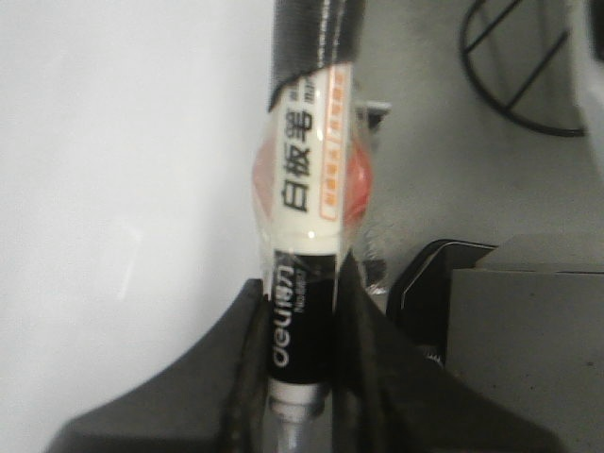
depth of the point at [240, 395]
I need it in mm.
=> 67 mm, roughly.
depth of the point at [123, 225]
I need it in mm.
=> 278 mm, roughly.
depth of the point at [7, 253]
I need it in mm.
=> 259 mm, roughly.
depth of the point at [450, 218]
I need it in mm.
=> 1072 mm, roughly.
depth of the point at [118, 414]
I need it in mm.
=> 61 mm, roughly.
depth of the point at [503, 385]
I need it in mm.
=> 657 mm, roughly.
